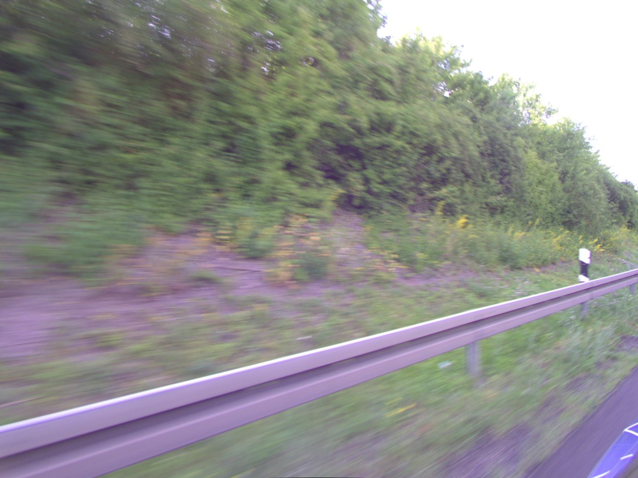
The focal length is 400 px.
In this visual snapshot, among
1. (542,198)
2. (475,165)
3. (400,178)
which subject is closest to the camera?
(400,178)

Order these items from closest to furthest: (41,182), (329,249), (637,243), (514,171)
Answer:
1. (41,182)
2. (329,249)
3. (514,171)
4. (637,243)

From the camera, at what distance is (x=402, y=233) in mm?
8879

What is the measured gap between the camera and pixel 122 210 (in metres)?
6.00

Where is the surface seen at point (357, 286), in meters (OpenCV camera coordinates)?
(0.66, 0.79, 6.77)

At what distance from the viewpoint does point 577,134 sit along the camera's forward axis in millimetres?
23709

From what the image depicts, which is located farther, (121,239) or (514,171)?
(514,171)

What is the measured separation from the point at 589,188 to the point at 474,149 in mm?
9819

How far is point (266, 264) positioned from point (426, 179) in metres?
7.39

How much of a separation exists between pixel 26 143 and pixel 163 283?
9.51ft

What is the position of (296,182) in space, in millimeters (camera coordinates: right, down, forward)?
(-501, -1193, 8625)

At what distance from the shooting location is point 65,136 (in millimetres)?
5557

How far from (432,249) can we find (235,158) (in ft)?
15.7

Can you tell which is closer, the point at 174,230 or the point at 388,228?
the point at 174,230

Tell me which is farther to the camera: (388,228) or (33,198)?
(388,228)

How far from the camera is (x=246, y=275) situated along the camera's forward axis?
583cm

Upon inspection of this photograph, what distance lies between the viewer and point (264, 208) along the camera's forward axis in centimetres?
750

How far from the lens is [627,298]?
7.98 metres

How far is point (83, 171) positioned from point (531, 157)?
688 inches

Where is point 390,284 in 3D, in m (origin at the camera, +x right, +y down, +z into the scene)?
(1.31, 0.80, 7.25)

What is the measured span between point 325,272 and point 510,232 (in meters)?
8.97

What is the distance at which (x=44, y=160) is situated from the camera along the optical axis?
6015 millimetres

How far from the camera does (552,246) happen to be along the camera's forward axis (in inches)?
589
